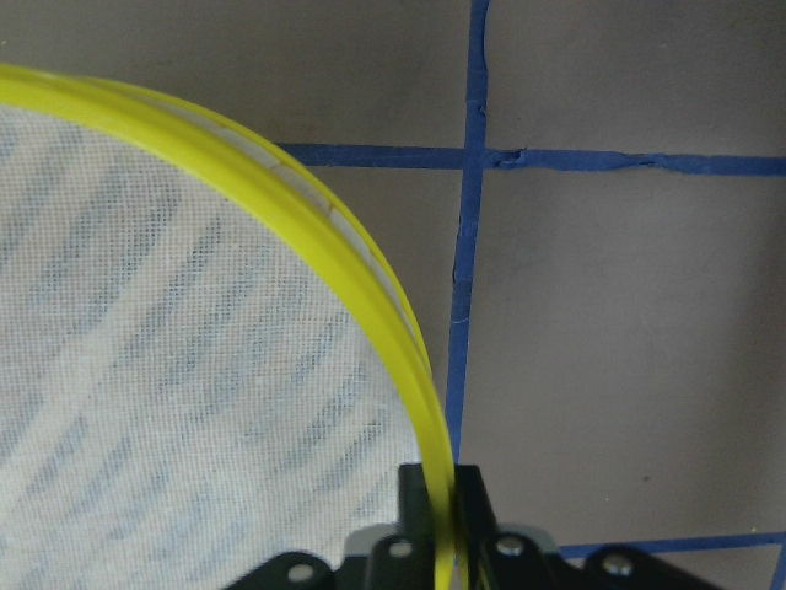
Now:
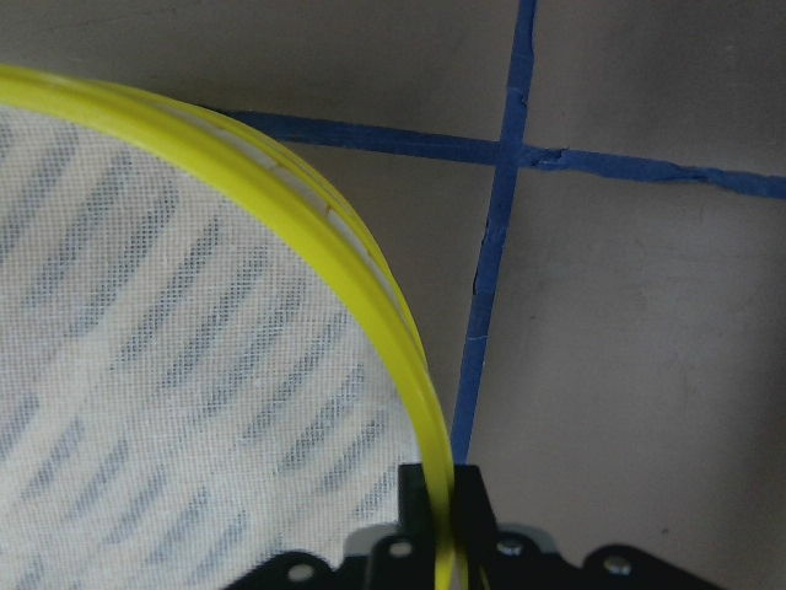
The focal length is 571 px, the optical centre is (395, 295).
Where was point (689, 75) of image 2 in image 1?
[629, 73]
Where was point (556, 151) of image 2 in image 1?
[516, 152]
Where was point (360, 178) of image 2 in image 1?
[344, 191]
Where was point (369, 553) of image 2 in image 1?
on the gripper
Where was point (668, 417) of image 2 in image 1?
[639, 377]
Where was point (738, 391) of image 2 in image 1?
[701, 349]
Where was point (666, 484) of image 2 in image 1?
[642, 437]
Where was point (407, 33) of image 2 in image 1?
[373, 61]
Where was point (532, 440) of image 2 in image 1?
[518, 407]
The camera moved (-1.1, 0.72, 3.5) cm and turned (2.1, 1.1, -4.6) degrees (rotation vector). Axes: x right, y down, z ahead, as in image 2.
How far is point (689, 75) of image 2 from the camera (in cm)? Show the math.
In image 1: (629, 73)
Lens distortion: small
Corrected for the turn = (629, 73) rotated by (-2.1, -1.1, 4.6) degrees = (629, 117)
Parallax in x = 629 − 689 = -60 px
Pixels from centre = 629 − 395 = 234 px
Depth = (focal length × move right − pixels from centre × move ahead) ÷ parallax = (571 × (-1.1) − 234 × 3.5) ÷ (-60) = (-628.1 − 819) ÷ (-60) = -1447.1 ÷ (-60) = 24.1 cm
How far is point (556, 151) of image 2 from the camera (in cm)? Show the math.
In image 1: (516, 152)
Lens distortion: small
Corrected for the turn = (516, 152) rotated by (-2.1, -1.1, 4.6) degrees = (514, 184)
Parallax in x = 514 − 556 = -42 px
Pixels from centre = 514 − 395 = 119 px
Depth = (focal length × move right − pixels from centre × move ahead) ÷ parallax = (571 × (-1.1) − 119 × 3.5) ÷ (-42) = (-628.1 − 416.5) ÷ (-42) = -1044.6 ÷ (-42) = 24.9 cm
